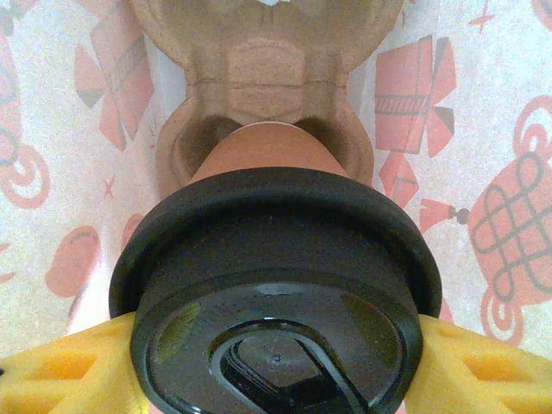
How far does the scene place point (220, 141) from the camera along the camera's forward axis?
0.520 ft

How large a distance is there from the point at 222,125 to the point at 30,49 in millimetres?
84

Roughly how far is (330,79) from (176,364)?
0.431ft

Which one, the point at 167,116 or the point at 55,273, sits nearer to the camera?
the point at 55,273

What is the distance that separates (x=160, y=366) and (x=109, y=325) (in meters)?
0.017

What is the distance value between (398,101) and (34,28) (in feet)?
0.458

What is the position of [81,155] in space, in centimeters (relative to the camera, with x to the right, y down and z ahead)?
(-6.3, -1.7, 11.2)

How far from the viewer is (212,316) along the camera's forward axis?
6.9 centimetres

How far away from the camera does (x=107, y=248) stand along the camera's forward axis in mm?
127

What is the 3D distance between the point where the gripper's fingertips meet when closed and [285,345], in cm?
1.7

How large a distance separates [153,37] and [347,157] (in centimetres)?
10.4

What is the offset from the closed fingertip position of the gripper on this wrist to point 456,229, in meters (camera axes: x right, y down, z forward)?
(0.061, -0.027, 0.021)

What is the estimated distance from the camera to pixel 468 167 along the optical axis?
0.108 m

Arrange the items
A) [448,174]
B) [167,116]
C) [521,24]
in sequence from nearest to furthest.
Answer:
1. [521,24]
2. [448,174]
3. [167,116]

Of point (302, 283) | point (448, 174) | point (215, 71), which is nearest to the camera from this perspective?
point (302, 283)

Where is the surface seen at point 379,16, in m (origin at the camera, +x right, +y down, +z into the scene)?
(0.046, -0.081, 0.142)

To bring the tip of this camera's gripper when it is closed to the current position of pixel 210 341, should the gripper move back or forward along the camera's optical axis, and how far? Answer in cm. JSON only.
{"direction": "back", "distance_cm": 2.1}

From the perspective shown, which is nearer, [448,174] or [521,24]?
[521,24]

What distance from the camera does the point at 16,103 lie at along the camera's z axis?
8.4 cm

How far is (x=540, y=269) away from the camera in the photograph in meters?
0.080

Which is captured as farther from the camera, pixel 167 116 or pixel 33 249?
pixel 167 116

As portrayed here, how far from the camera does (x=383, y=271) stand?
7.1 centimetres

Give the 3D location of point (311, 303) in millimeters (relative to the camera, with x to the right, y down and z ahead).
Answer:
(8, 19, 67)

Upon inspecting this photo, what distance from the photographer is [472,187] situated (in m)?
0.106

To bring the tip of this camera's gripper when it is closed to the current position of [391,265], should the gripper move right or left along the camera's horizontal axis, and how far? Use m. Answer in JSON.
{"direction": "right", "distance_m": 0.026}

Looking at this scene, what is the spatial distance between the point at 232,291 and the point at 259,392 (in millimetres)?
35

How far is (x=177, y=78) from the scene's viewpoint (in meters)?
0.179
